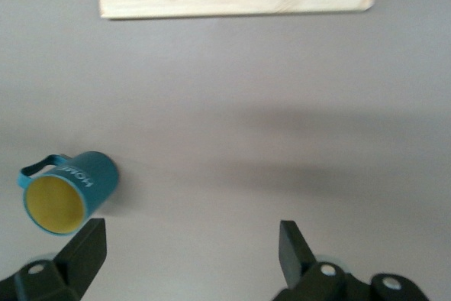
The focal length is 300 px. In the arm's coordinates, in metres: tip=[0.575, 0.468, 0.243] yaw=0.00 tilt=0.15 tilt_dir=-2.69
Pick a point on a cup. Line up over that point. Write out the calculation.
Cup: at (63, 195)
Spot straight below the gripper: (230, 129)
Offset right in the image ≈ -0.209 m
Offset up in the image ≈ -0.075 m
Image right, in the arm's axes = (cos(yaw), sin(yaw)) = (cos(0.00), sin(0.00)) = (1.000, 0.000)
Image up, in the arm's axes = (-sin(yaw), cos(yaw)) = (0.000, 1.000)
Move = offset right × image right + offset up × image up = -0.209 × (1.000, 0.000) + (-0.075) × (0.000, 1.000) = (-0.209, -0.075) m
Target = tip + move = (0.575, 0.468) + (-0.209, -0.075) = (0.366, 0.393) m
Distance to move = √((-0.209)² + (-0.075)²) = 0.222 m
Already lined up (within 0.02 m)? 0.222 ≥ 0.02, so no
